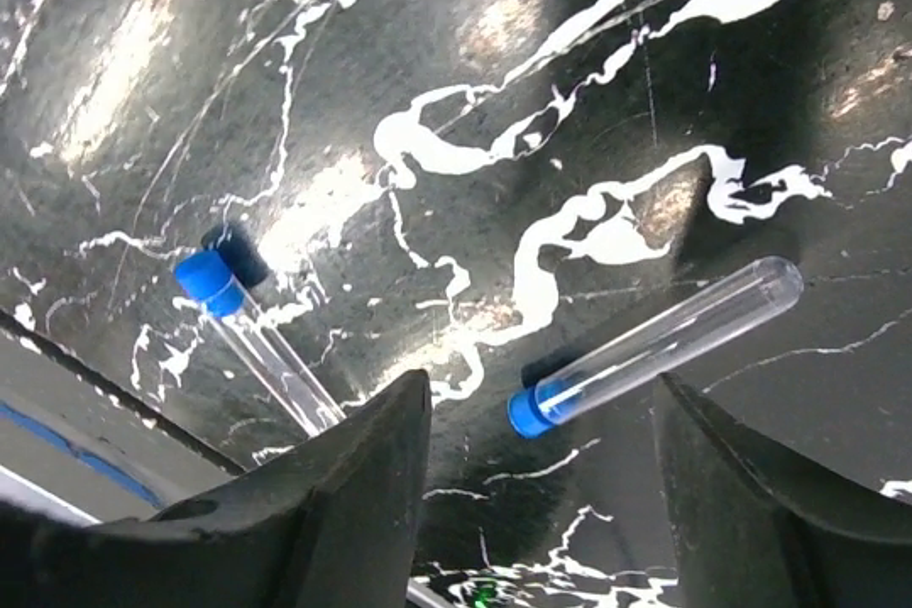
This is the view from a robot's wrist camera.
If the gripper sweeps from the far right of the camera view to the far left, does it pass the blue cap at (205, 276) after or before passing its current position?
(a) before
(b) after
b
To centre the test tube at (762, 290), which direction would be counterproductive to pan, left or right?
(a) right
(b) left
b
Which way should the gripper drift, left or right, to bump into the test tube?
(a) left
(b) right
b
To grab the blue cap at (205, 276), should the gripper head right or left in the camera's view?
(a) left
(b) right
a
